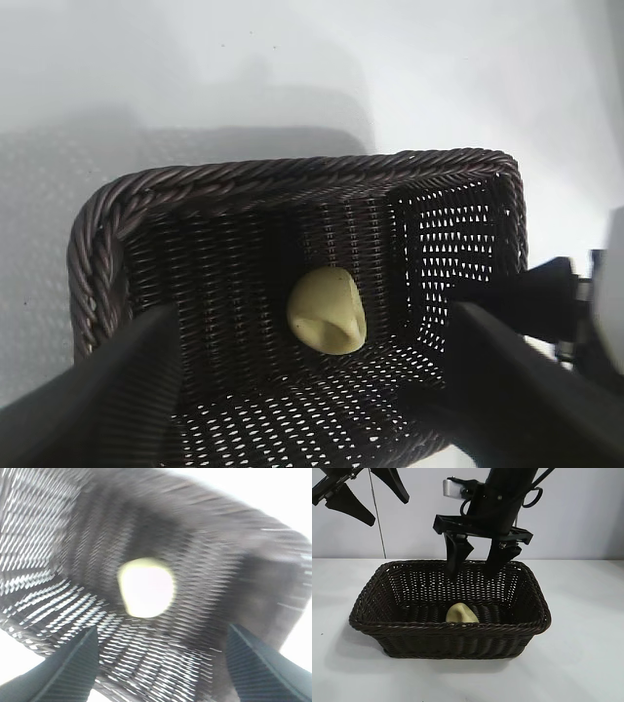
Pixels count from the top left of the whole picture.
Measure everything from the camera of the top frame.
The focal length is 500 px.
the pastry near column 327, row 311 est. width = 52 mm.
